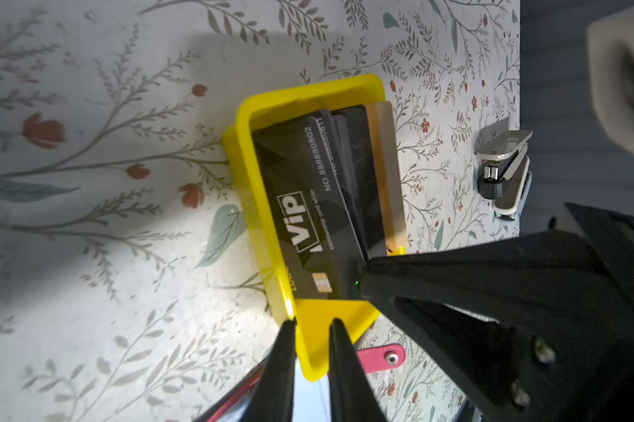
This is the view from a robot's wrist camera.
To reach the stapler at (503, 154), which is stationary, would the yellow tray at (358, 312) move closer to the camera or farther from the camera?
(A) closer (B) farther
B
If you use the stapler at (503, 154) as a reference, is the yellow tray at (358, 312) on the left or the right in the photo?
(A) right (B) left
B
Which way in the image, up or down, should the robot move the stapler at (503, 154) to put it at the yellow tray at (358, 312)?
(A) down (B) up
A
